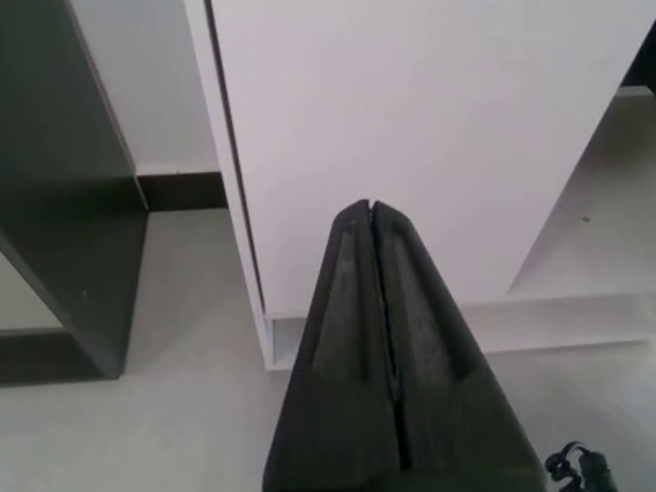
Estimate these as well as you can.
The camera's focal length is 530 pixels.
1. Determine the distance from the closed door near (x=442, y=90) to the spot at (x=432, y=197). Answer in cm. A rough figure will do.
I'd say 7 cm.
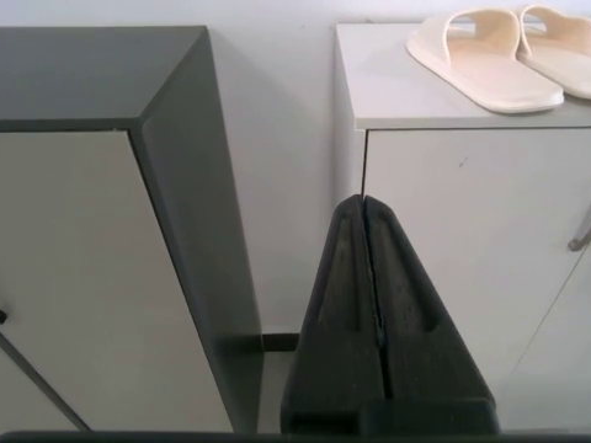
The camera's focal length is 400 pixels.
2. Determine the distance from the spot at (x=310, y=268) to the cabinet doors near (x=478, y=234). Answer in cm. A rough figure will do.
I'd say 30 cm.
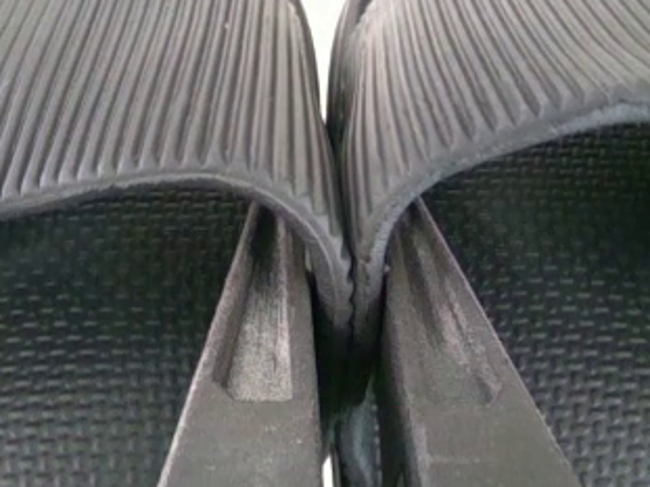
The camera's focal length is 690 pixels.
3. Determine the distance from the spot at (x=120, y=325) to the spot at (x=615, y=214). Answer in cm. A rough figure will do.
I'd say 9 cm.
